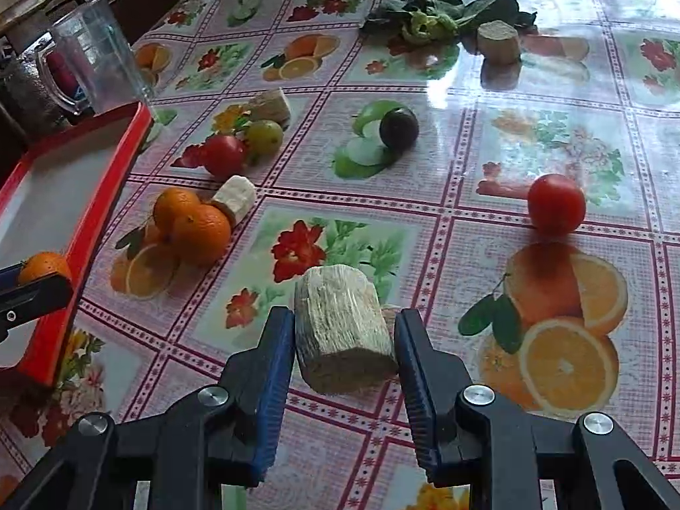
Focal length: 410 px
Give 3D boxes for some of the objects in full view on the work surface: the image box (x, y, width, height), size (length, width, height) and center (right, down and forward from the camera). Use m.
red tomato: [527, 174, 59, 62], [0.031, 0.023, 0.026], [0.109, -0.020, 0.186] m

